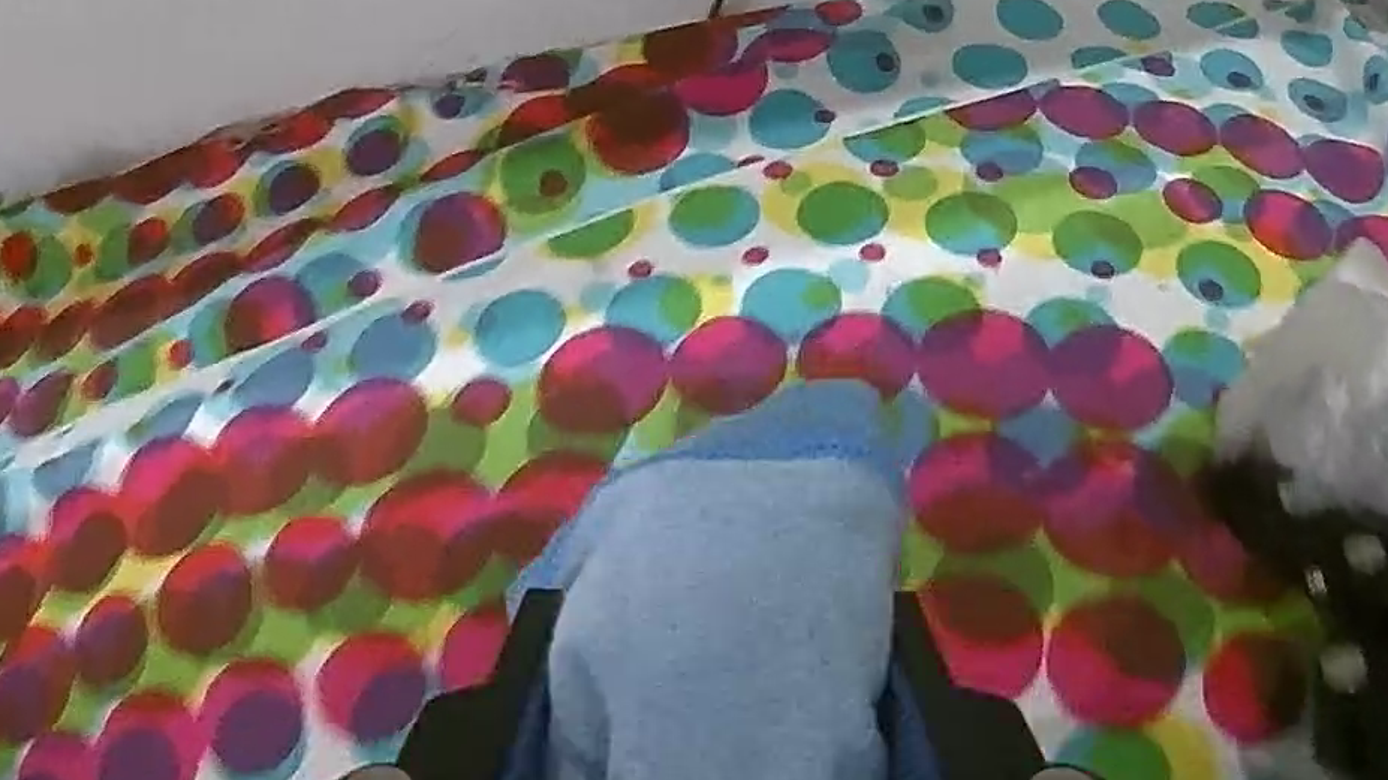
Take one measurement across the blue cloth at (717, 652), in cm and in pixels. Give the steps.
Real size ≈ 3.7 cm
Edge pixels: (550, 668), (888, 636)
Size in the image = √((888 − 550)² + (668 − 636)²) = 340 px
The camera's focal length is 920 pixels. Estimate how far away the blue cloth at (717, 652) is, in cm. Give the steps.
Distance = focal length × real size ÷ size in the image = 920 × 3.7 ÷ 340 = 10.0 cm
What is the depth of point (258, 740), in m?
0.165
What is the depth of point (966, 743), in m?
0.080
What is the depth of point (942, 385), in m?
0.202
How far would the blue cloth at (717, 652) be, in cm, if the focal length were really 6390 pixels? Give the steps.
Distance = focal length × real size ÷ size in the image = 6390 × 3.7 ÷ 340 = 69.5 cm
